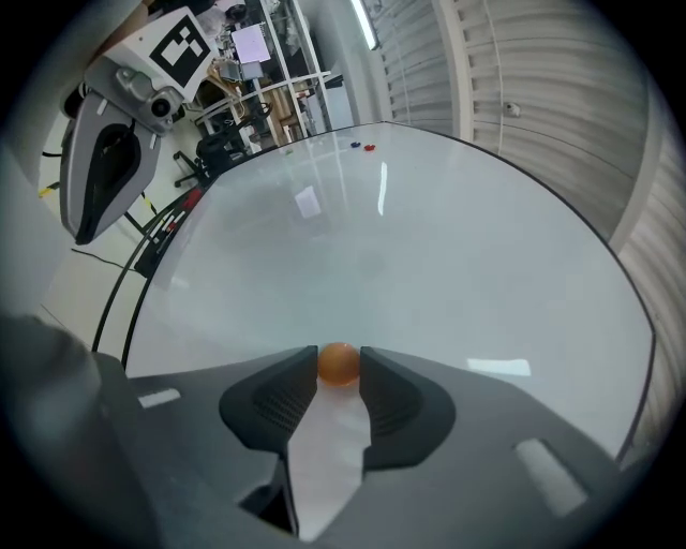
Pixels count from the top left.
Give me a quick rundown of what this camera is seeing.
A fisheye view looks across a large glossy white tabletop, with a gripper in the foreground holding a small orange ball between its dark fingertips. Another gripper-like device with a black-and-white square marker is at the upper left. Behind the table there's a cluttered shelving area on the left and pale corrugated wall panels on the right.
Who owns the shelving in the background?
Can't tell from a photo.
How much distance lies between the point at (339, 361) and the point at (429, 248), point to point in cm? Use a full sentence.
The actual distance between the point at (339, 361) and the point at (429, 248) is close to 13.6 centimeters.
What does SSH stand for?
Secure Shell
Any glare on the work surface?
Yes, bright light reflections
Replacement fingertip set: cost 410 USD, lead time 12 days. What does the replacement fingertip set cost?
The replacement fingertip set costs 410 USD.
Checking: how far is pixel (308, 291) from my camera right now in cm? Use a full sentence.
Along the camera's viewing axis, pixel (308, 291) is 15.1 centimeters out.
